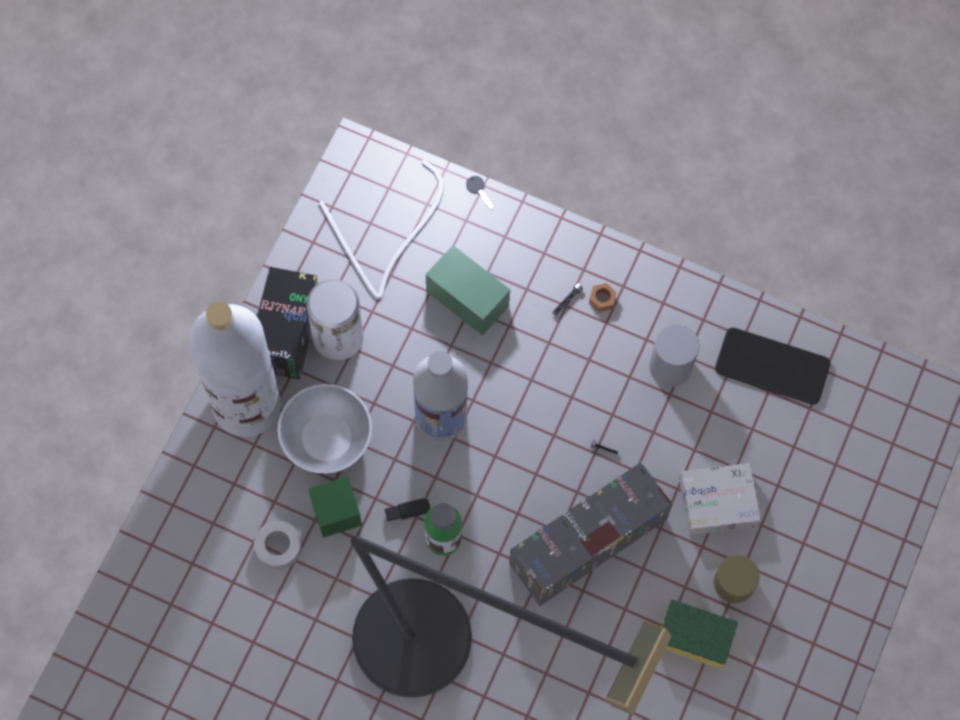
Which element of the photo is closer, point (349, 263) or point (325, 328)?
point (325, 328)

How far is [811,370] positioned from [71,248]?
155.9 centimetres

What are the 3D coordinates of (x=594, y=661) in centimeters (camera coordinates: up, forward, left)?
(-37.2, 235.2, -14.1)

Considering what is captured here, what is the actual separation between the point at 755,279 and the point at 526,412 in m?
1.124

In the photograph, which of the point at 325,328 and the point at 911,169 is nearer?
the point at 325,328

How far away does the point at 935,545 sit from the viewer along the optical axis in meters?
3.303

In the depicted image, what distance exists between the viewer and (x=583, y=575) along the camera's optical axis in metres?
2.382

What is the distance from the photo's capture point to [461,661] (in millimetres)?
2332

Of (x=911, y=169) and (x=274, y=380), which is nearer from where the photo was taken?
(x=274, y=380)

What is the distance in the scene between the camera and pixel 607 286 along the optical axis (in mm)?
2512

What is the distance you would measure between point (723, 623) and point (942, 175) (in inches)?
59.01

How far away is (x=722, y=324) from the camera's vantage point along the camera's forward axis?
2.513m

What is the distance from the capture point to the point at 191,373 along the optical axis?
3398mm

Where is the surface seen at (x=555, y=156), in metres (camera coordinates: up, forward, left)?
(0.380, 3.561, -0.141)

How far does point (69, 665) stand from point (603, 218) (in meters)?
1.523

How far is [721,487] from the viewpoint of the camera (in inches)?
94.66

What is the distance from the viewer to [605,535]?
92.05 inches
